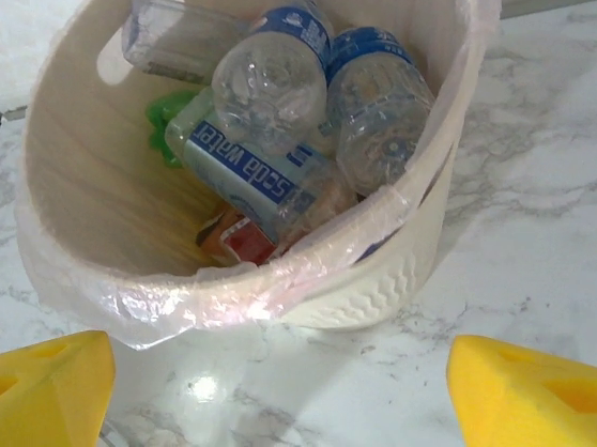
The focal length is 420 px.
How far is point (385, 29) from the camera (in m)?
0.31
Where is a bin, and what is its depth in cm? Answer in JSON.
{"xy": [108, 219], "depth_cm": 28.5}
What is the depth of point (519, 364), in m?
0.07
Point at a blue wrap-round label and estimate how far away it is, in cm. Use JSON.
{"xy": [291, 19], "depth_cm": 25.2}
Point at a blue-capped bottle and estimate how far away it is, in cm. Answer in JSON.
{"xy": [270, 80], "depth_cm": 22.1}
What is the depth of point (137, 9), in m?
0.31
